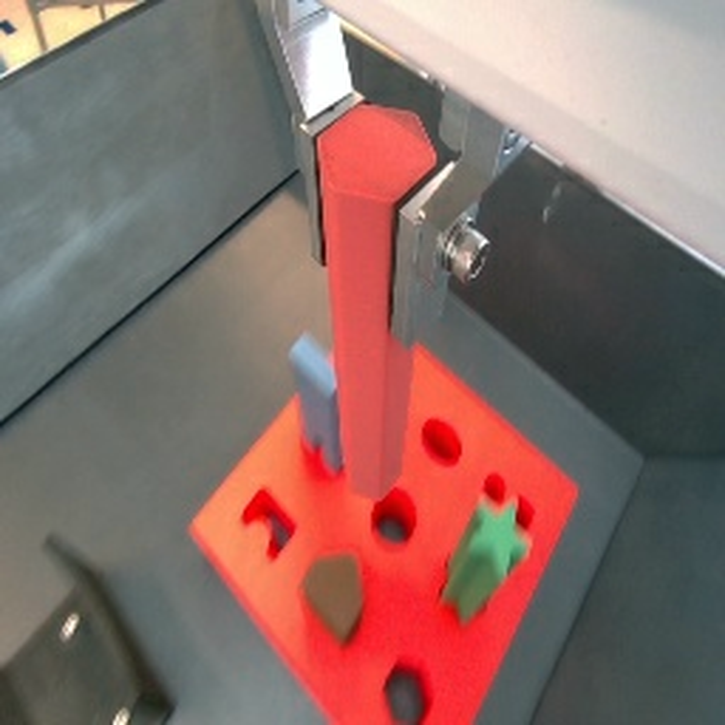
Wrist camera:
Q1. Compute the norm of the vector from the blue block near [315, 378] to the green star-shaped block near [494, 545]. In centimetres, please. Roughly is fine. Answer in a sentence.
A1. Going straight from the blue block near [315, 378] to the green star-shaped block near [494, 545] covers 14cm.

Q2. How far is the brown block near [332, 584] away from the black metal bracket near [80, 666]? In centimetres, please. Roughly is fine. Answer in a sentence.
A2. distance from the brown block near [332, 584] to the black metal bracket near [80, 666] is roughly 23cm

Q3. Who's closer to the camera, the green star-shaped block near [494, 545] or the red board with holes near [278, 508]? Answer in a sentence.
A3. Measured from the camera, the closer of the green star-shaped block near [494, 545] and the red board with holes near [278, 508] is the green star-shaped block.

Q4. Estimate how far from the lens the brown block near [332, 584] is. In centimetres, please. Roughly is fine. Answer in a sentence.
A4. In camera coordinates, the brown block near [332, 584] has a depth of 29cm.

